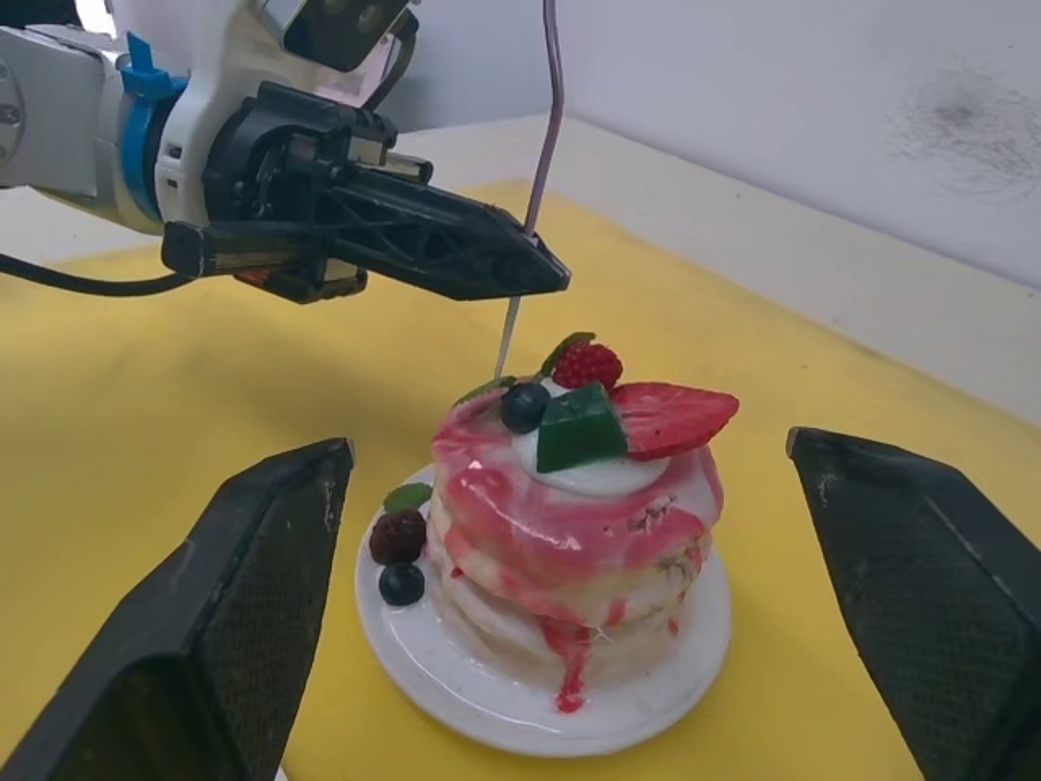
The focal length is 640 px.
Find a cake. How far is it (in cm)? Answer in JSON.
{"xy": [576, 500], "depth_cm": 15.5}
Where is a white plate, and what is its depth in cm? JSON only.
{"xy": [508, 715], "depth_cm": 17.3}
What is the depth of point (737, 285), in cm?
43.7
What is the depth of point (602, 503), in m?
0.15
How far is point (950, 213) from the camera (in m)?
0.56
